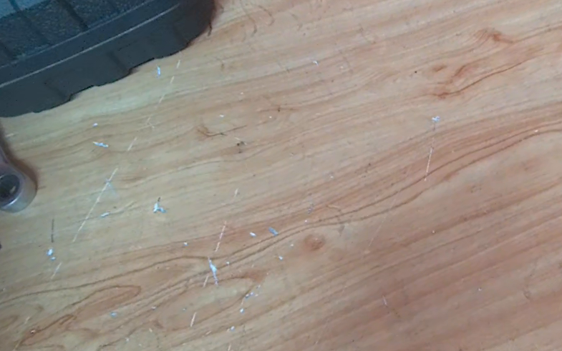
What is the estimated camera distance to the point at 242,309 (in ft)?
0.73

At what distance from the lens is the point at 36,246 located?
268 mm

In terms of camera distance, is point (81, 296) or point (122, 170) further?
point (122, 170)

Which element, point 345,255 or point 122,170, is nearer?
point 345,255

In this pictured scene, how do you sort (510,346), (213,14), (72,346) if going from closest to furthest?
1. (510,346)
2. (72,346)
3. (213,14)

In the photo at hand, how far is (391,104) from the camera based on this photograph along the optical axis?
0.24 m

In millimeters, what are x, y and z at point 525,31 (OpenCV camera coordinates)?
(131, -74, 237)

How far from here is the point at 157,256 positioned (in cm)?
24.7

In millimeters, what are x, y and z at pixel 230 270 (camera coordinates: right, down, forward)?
(-20, 41, 233)

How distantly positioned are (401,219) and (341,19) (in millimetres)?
118

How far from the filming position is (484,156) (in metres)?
0.22

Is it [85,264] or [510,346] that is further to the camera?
[85,264]

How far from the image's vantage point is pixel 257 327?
218mm

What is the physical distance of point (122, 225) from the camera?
0.26 metres

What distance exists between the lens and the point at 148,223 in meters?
0.26

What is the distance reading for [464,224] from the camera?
207mm

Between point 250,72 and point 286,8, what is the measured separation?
0.143 feet

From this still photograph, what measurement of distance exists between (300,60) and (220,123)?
0.172 feet

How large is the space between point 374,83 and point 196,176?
0.326 feet

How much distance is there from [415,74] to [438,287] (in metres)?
0.11

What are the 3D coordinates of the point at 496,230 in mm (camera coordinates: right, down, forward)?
(97, 23, 202)

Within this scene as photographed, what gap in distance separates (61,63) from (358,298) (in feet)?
0.58

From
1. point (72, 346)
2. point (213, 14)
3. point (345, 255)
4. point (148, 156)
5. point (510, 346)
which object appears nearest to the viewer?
point (510, 346)
